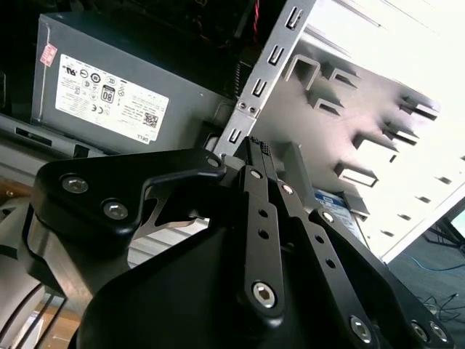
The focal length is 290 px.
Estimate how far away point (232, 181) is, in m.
0.121
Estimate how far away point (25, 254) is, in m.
0.088
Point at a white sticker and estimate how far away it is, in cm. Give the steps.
Location: (92, 94)
Edges: (58, 81), (161, 122)
Size in pixels = sqrt((161 - 58)^2 + (122 - 81)^2) = 111 px
Actual size ≈ 7.7 cm
Distance from the camera = focal length * actual size / size in pixels = 290 * 7.7 / 111 = 20.1 cm
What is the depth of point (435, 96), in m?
0.351
